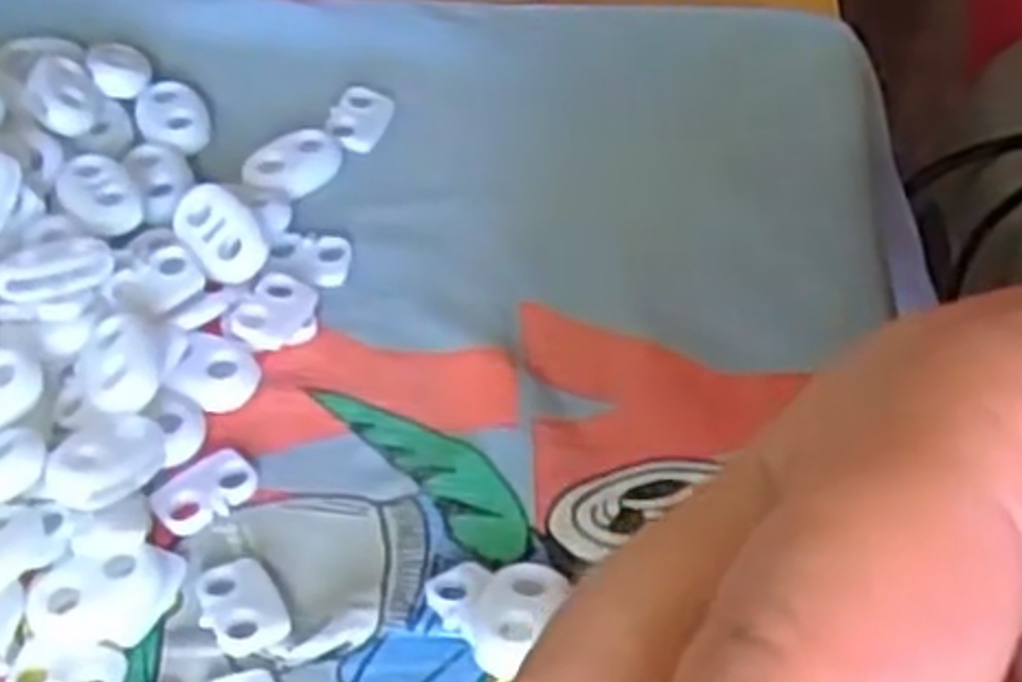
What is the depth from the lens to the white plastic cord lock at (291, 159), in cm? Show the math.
Edge pixels: (247, 186), (338, 141)
Actual size across the view ≈ 2.2 cm
Apparent size = sqrt((338 - 247)^2 + (186 - 141)^2) = 102 px
Focal length ≈ 1400 px
Depth = focal length * actual size / apparent size = 1400 * 2.2 / 102 = 30.2 cm
